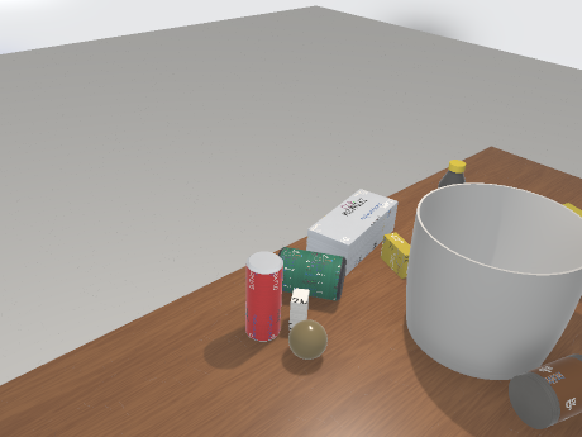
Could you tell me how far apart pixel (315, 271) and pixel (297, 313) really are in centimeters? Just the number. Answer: 8.2
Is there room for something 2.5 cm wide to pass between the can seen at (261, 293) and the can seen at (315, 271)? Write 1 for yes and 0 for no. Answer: 1
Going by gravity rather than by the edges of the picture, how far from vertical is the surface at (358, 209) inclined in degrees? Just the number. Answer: 90
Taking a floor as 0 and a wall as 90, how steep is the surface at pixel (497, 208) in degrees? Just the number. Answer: 89
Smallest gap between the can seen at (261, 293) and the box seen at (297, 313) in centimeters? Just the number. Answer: 1.4
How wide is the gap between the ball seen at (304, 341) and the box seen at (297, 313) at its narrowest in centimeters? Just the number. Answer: 1.9
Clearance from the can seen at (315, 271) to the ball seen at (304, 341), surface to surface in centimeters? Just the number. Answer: 8.2
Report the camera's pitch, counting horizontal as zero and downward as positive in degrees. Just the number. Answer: 31
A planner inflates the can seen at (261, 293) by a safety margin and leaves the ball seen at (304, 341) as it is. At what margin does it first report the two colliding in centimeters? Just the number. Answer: 2.6
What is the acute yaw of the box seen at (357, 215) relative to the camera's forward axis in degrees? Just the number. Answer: 32
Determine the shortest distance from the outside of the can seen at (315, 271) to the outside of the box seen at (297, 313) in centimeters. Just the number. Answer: 3.0
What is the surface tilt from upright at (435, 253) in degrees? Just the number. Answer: 0
